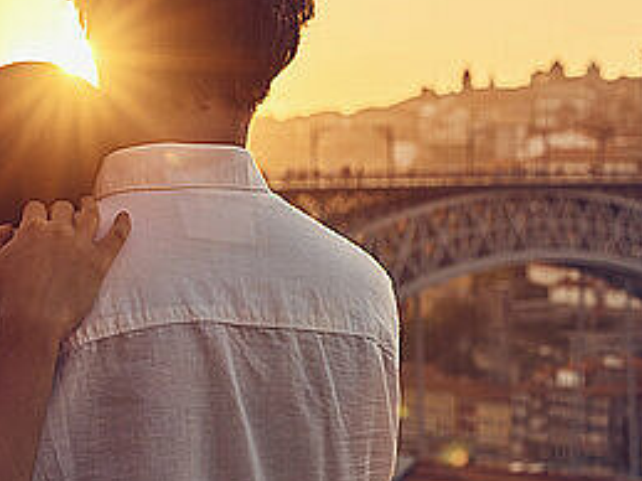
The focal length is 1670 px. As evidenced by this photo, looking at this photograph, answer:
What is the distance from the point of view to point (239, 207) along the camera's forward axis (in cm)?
119

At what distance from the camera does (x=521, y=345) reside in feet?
206

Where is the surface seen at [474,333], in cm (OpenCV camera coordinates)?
(591, 358, 6460)

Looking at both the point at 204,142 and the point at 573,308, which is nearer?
the point at 204,142

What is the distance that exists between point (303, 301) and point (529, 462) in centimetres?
5014

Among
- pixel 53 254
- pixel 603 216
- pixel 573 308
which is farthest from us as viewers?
pixel 573 308

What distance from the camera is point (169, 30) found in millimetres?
1203

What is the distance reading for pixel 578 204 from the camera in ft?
114

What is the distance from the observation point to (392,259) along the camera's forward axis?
98.4ft

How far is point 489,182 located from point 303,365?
31.7m

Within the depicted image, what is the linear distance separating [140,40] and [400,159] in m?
78.8

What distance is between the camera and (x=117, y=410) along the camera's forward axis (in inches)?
43.9

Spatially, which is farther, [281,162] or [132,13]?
[281,162]

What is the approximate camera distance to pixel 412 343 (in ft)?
215

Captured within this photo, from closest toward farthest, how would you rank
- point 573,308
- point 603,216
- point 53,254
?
point 53,254, point 603,216, point 573,308

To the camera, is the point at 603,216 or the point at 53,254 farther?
the point at 603,216

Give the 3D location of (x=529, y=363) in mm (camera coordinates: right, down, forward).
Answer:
(7751, 4574, 62530)

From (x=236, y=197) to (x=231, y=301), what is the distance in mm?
95

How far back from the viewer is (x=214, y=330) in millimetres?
1120

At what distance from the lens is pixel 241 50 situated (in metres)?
1.23

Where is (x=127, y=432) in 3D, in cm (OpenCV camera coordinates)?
(-13, 13, 110)

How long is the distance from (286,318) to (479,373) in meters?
61.9

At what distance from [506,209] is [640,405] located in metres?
23.8
